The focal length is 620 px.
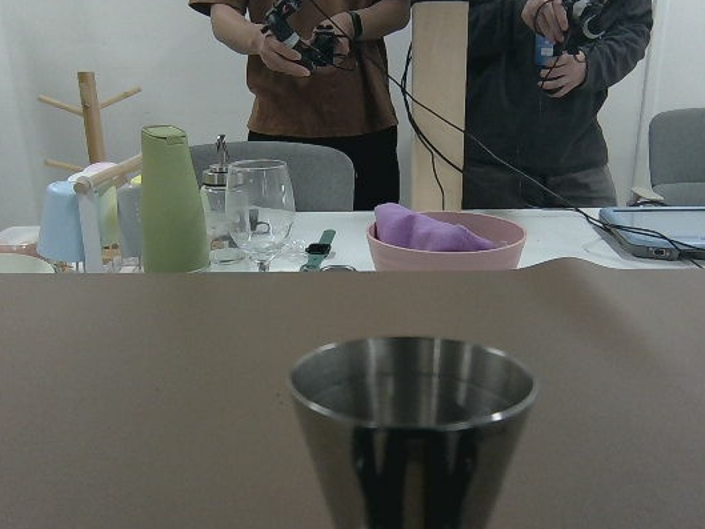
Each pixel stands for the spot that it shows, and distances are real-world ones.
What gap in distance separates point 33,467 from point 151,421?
6.3 cm

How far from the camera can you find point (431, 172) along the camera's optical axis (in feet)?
3.809

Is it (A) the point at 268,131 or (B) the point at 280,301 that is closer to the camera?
(B) the point at 280,301

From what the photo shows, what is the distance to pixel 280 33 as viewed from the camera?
1.327 m

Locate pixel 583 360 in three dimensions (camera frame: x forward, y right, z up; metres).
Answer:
(0.420, 0.157, -0.065)

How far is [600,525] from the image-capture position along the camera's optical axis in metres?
0.273

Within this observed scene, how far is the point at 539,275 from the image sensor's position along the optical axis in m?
0.575

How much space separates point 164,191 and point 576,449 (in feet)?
1.549

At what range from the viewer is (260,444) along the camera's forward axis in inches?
13.20

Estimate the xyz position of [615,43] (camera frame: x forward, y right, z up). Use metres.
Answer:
(1.370, 0.583, 0.491)

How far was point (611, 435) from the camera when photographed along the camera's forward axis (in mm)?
337

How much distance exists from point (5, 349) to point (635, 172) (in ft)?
8.206

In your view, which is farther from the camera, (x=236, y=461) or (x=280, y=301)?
(x=280, y=301)

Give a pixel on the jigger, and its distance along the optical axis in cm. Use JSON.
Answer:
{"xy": [413, 453], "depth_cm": 17.0}

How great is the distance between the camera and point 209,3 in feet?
4.913

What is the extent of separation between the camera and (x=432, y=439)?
16.8cm

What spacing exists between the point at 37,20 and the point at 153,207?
6.831 ft
